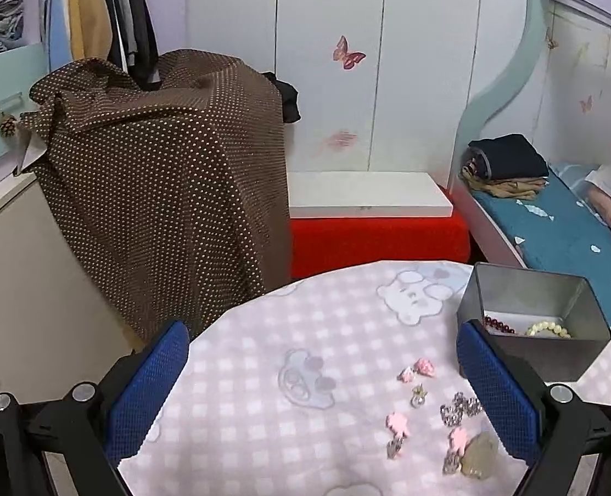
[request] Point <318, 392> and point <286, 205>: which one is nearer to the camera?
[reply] Of point <318, 392> and point <286, 205>, the camera is closer to point <318, 392>.
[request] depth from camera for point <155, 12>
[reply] Measured from the camera, point <155, 12> is 36.4 inches away.
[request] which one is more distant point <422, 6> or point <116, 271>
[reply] Given point <422, 6> and point <116, 271>, the farther one from the lens is point <422, 6>.
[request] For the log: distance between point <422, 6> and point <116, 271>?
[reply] A straight line from point <422, 6> to point <116, 271> would be 53.6 inches long.
